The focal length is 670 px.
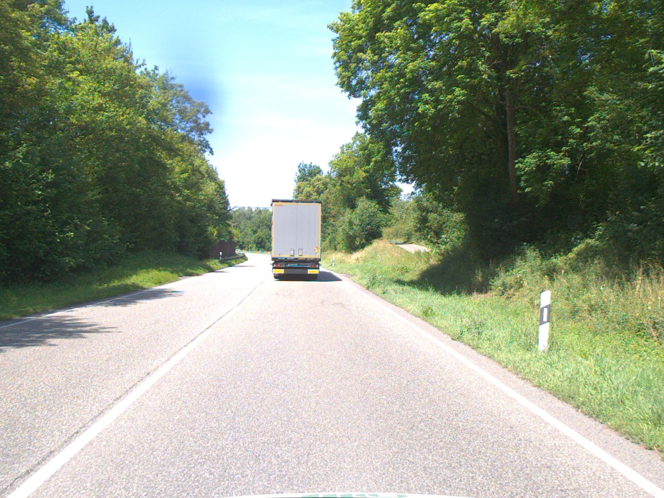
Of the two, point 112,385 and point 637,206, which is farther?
point 637,206

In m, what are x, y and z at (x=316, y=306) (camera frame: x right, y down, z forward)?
(-0.43, 1.56, 19.23)

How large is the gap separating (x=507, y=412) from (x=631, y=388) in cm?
130

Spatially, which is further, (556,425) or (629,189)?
(629,189)

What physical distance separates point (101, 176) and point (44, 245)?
8787mm

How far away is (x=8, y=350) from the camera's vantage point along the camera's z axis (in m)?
10.1

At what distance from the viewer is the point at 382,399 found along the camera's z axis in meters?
6.97

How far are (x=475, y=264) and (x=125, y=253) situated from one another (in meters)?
22.1

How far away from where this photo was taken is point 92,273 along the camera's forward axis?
31.9 meters

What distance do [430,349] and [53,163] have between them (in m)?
22.4

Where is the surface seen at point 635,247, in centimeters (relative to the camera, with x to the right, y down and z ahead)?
(687, -4, 1529)

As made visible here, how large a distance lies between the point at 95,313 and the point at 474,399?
11643 mm

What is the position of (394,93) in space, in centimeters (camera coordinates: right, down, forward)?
(214, -509, 2299)

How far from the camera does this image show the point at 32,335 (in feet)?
38.8

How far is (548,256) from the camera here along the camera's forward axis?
2092 cm

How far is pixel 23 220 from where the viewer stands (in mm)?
24790

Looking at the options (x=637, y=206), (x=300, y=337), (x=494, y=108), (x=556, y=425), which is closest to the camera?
(x=556, y=425)

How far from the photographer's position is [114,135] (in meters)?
33.0

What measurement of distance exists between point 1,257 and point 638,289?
824 inches

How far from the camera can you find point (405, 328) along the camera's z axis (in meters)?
13.8

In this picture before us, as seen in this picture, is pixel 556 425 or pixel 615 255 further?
pixel 615 255

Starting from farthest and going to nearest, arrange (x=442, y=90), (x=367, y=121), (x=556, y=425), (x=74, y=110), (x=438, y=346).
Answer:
(x=74, y=110)
(x=367, y=121)
(x=442, y=90)
(x=438, y=346)
(x=556, y=425)

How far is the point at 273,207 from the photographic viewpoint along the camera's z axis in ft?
109
